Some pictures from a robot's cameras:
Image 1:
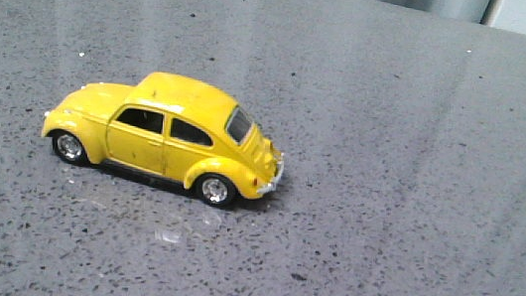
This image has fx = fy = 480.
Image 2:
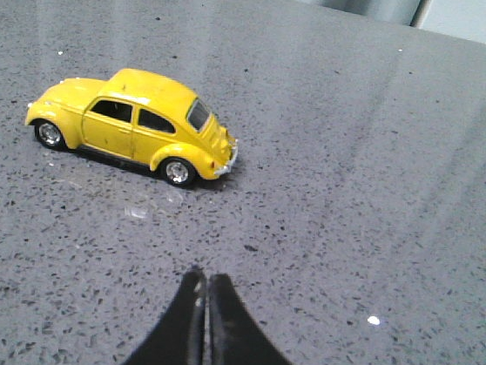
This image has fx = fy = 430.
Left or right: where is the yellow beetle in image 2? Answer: left
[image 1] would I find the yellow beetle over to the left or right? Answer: left
